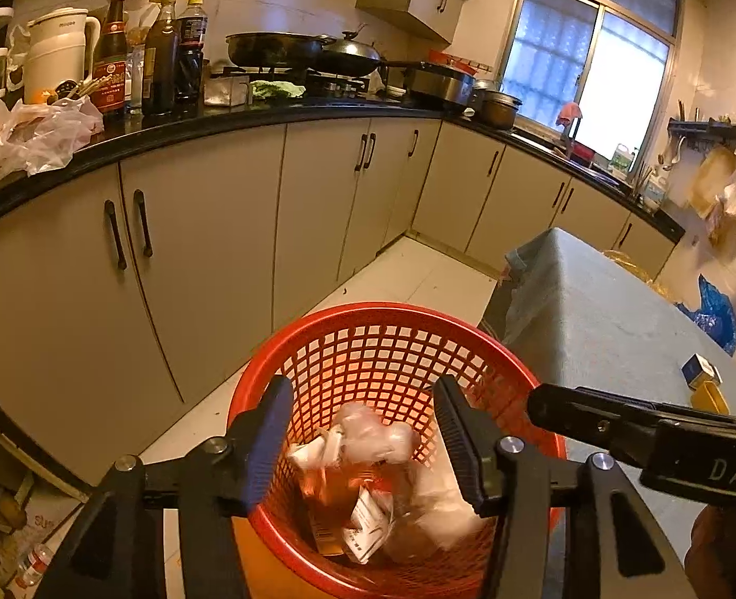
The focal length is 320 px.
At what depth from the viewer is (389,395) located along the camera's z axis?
272mm

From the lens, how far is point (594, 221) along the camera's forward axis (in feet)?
4.22

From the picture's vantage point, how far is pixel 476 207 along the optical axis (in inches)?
63.07

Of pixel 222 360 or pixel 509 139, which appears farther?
pixel 509 139

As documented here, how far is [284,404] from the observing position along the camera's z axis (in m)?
0.10

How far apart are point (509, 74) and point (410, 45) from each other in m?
0.70

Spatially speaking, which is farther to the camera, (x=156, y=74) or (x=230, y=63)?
(x=230, y=63)

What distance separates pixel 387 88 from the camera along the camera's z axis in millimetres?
1451

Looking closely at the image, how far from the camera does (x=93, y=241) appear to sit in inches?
14.11

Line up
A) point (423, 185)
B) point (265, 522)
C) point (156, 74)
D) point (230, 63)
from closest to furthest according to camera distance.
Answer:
point (265, 522), point (156, 74), point (230, 63), point (423, 185)

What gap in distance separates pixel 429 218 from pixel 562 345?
1.61m

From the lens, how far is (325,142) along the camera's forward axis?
30.68 inches

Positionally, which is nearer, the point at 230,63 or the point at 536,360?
the point at 536,360

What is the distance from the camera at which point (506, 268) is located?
0.68 meters

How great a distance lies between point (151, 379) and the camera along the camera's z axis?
0.60 meters

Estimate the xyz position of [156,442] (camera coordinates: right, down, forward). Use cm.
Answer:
(-59.3, 40.4, 69.7)

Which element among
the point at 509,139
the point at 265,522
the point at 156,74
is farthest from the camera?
the point at 509,139

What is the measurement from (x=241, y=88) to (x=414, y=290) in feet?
3.84

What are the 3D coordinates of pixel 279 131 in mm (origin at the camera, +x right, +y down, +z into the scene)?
(-192, -363, 612)

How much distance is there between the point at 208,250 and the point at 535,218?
1.50 meters

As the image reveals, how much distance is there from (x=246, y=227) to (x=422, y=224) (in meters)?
1.31

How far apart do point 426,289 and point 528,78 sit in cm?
165.4

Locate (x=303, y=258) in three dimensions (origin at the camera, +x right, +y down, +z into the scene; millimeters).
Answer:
(-202, -129, 999)
